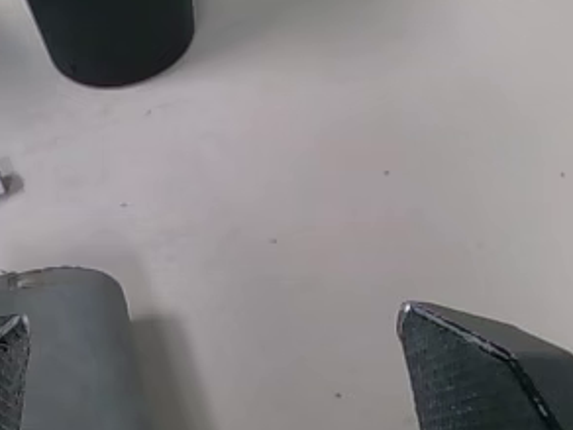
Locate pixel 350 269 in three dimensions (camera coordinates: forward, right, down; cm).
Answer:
(23.7, 1.8, 1.7)

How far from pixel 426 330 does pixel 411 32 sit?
0.221 meters

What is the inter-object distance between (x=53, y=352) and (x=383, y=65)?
16.2cm

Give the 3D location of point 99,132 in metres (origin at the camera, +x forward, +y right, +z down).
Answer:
(0.286, -0.069, -0.031)

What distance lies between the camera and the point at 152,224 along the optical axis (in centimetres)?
25.5

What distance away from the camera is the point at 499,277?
23.1 centimetres

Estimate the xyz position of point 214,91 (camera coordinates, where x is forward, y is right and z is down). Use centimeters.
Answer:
(29.5, -2.7, -4.6)

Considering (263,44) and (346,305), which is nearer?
(346,305)

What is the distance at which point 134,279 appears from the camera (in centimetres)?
24.0

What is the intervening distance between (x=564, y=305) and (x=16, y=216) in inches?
6.80

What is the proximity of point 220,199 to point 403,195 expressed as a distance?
2.27 inches

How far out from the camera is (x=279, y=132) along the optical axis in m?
0.278

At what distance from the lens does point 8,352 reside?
89mm

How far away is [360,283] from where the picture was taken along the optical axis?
9.19 inches

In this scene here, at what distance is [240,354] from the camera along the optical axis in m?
0.219

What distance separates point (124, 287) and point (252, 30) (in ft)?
0.417

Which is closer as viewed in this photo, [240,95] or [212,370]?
[212,370]

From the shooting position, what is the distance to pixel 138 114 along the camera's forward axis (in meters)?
0.290

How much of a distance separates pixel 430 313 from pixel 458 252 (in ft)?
0.461

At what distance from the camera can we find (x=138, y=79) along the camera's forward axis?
11.75 inches

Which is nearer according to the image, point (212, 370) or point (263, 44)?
point (212, 370)
